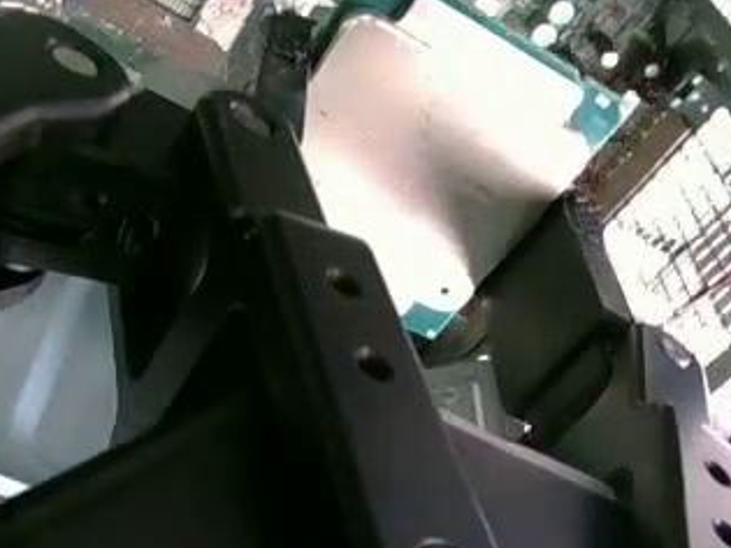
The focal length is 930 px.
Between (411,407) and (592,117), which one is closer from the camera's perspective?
(411,407)

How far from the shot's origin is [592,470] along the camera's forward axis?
0.114m

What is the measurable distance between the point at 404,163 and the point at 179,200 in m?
0.048

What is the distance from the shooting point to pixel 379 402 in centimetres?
8.0

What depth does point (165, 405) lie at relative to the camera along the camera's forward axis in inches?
4.14

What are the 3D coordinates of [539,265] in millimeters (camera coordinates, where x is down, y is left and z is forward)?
(-1, -29, 156)

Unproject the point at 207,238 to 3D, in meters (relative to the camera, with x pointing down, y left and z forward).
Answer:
(-0.004, 0.018, 0.105)

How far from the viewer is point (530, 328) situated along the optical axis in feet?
0.500

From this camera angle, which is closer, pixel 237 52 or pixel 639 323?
pixel 639 323

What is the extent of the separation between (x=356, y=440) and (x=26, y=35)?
0.213 feet

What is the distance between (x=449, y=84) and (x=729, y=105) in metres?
0.182

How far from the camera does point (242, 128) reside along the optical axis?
4.49 inches

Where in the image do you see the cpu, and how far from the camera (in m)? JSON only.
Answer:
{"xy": [439, 142], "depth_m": 0.149}

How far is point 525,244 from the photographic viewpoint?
0.162 meters

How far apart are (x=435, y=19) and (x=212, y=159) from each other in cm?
5.0

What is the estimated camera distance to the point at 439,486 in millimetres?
75

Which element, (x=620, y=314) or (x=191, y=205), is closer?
(x=191, y=205)

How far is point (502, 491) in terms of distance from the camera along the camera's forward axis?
0.298 feet
